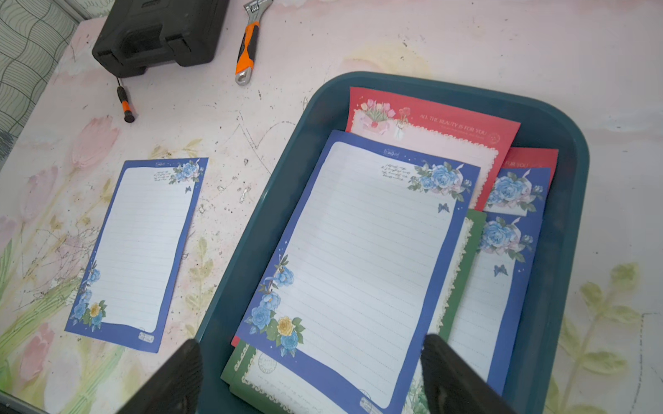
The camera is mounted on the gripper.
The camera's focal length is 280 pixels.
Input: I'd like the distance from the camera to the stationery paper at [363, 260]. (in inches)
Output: I'd estimate 11.9 inches.
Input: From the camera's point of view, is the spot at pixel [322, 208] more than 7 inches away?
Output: yes
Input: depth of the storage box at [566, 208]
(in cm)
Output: 23.1 centimetres from the camera.
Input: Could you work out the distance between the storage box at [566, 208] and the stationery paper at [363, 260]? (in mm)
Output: ~170 millimetres
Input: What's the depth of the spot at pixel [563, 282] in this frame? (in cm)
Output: I'd say 21.5 centimetres.
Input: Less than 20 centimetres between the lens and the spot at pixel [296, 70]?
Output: no
